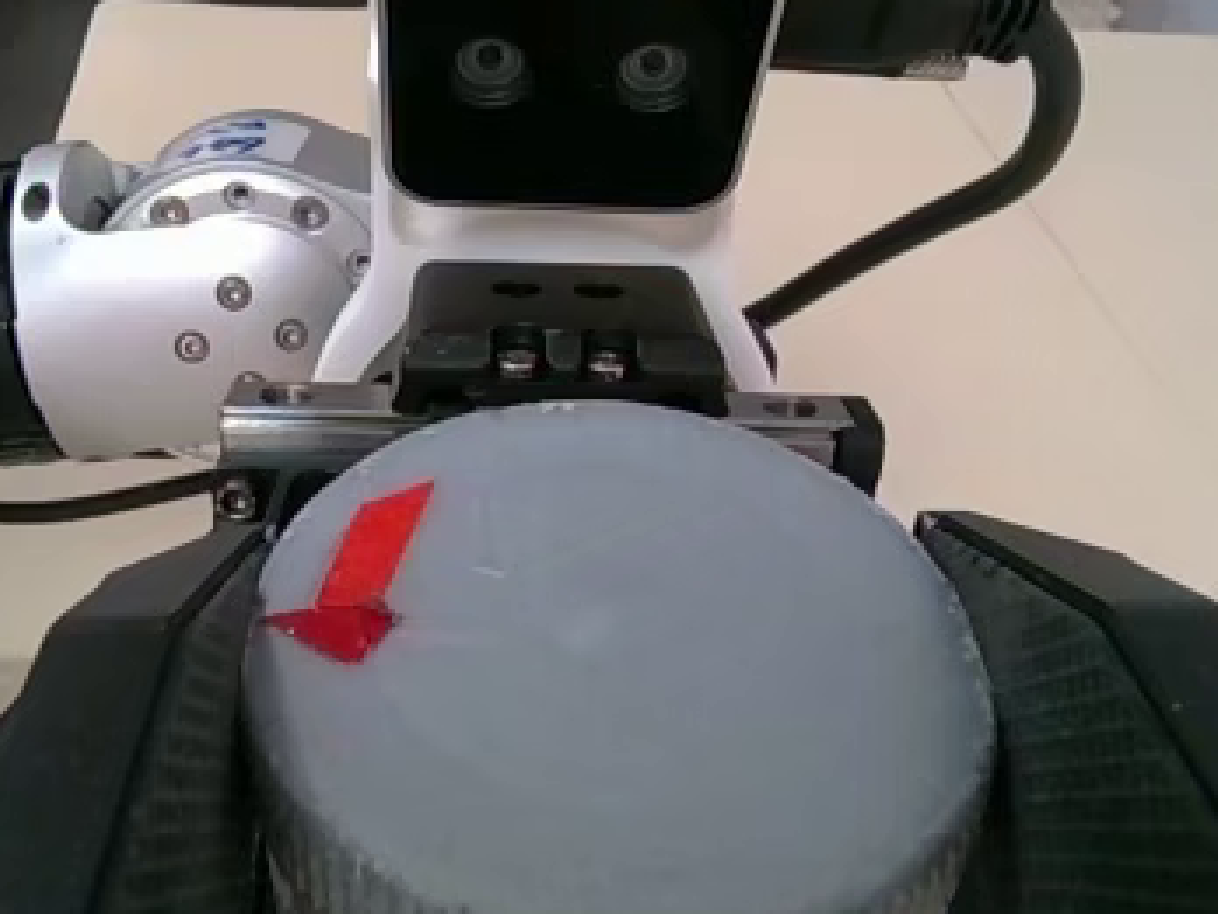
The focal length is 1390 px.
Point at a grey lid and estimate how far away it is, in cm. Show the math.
Location: (638, 793)
Opposite edges: (253, 728), (988, 728)
Span in pixels = 988 - 253 = 735 px
Actual span ~ 4.4 cm
Distance = focal length * actual span / span in pixels = 1390 * 4.4 / 735 = 8.3 cm
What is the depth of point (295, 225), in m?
0.232
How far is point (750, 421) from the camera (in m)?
0.158
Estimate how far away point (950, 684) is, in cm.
8.6
